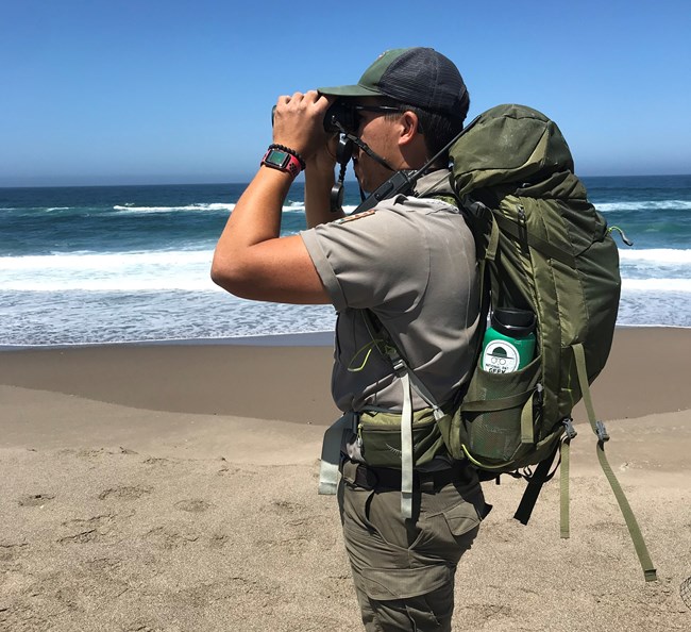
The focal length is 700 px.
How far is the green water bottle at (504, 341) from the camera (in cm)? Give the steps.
Opposite edges: (508, 308), (508, 373)
Physical size ≈ 14.7 cm
Size in pixels = 373 - 308 = 65 px
Distance from the camera = focal length × physical size / size in pixels = 700 × 14.7 / 65 = 158.3 cm
